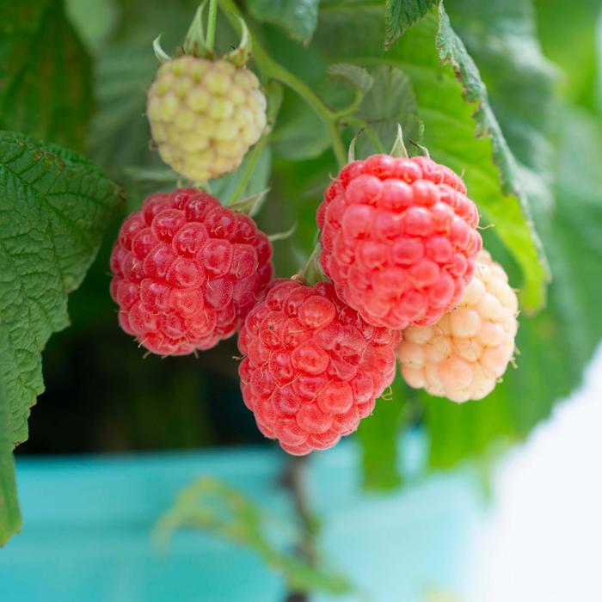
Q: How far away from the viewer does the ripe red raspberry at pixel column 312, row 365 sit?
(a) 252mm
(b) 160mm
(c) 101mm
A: b
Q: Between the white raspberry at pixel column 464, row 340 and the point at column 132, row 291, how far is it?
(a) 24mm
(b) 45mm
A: b
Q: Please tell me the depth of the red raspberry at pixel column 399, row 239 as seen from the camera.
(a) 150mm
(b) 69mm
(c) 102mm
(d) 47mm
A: a
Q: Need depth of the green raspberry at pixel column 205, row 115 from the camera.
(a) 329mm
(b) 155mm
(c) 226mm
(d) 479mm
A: b
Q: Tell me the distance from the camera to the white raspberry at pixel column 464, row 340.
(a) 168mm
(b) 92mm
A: a
